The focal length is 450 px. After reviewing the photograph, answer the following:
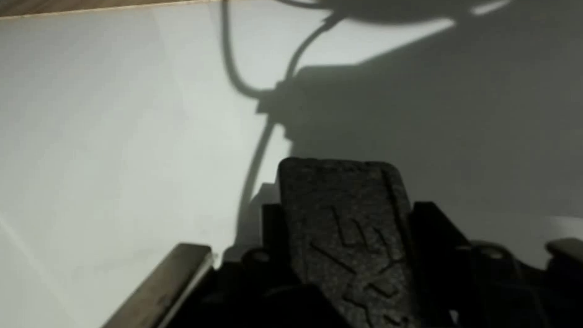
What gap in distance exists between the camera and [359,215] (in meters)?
0.161

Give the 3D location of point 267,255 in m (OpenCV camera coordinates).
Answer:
(-0.007, 0.025, 0.123)

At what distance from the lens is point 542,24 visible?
1.129 ft

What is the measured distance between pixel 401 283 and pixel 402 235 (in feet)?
0.067

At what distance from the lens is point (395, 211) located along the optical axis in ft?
0.538

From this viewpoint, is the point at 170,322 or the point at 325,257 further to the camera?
the point at 325,257

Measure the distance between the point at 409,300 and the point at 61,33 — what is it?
1.749 feet

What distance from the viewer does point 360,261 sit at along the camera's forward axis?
0.146 meters

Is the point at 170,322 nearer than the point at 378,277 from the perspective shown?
Yes

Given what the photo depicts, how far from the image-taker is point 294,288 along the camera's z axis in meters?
0.101

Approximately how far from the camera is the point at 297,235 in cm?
15.1

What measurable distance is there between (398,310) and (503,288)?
0.123 feet

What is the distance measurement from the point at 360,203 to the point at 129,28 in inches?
16.58

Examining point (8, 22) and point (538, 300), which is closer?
point (538, 300)

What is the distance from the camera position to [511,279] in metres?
0.111

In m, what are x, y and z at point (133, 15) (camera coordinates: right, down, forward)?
(-0.183, -0.172, 0.528)

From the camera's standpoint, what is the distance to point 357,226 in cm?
15.8
